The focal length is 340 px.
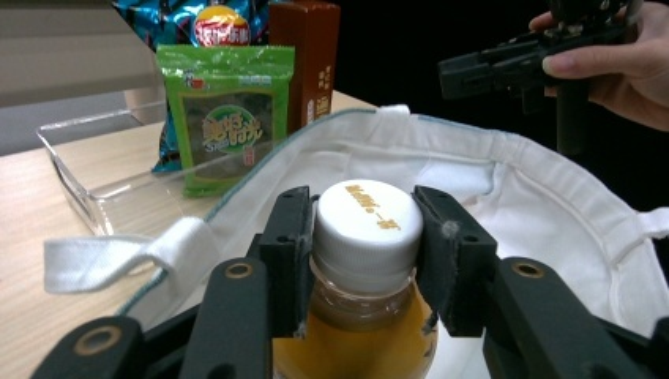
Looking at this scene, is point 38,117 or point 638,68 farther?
point 38,117

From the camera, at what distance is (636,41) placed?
0.250 meters

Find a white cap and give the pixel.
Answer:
[366,226]

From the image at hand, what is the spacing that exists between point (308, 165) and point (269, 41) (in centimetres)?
17.1

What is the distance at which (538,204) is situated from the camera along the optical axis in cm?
26.5

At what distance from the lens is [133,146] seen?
18.05 inches

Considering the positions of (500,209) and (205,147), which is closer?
(500,209)

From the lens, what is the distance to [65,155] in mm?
424

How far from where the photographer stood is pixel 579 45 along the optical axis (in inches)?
9.91

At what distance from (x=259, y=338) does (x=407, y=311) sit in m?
0.049

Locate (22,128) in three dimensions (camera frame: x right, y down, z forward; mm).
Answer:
(-1615, -317, 1762)

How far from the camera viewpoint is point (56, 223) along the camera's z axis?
32.5 centimetres

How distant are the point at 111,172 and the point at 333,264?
419 millimetres

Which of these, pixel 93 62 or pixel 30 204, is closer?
pixel 30 204

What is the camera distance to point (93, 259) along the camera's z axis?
0.491ft

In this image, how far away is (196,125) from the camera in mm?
322

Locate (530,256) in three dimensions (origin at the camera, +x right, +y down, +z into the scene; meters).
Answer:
(0.158, 0.054, 0.275)

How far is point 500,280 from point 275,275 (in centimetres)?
4.6
